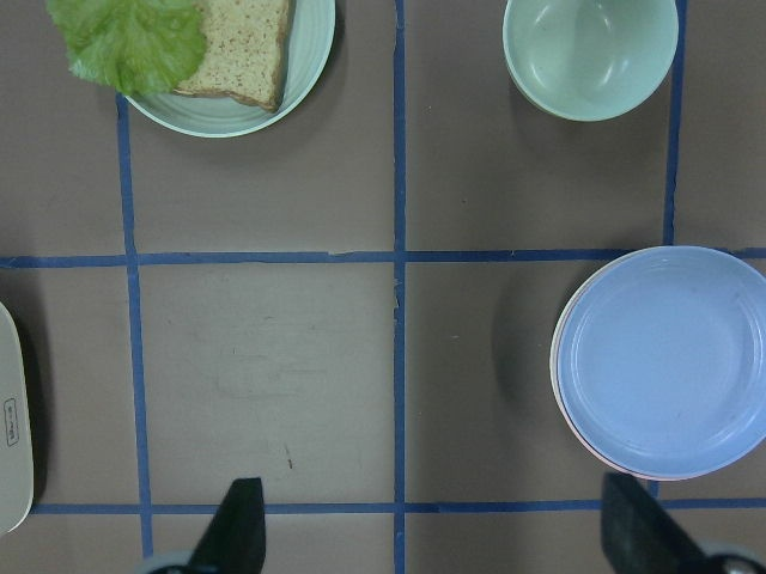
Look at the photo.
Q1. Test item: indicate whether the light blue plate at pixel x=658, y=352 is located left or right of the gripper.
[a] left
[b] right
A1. b

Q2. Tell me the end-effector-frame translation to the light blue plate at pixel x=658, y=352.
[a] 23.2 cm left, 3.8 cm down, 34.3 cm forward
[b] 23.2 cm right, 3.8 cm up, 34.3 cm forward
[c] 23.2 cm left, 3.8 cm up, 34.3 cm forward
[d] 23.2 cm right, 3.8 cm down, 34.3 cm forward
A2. d

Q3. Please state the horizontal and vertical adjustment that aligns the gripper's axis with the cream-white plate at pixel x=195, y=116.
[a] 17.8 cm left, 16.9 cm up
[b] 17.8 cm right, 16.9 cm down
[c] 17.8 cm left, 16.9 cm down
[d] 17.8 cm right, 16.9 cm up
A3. a

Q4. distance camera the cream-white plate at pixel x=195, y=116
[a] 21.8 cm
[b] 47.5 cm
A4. b

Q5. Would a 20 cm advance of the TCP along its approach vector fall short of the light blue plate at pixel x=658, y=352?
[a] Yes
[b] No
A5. a

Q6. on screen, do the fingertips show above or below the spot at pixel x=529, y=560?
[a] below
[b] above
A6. b

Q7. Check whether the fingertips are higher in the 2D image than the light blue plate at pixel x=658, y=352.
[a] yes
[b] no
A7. b

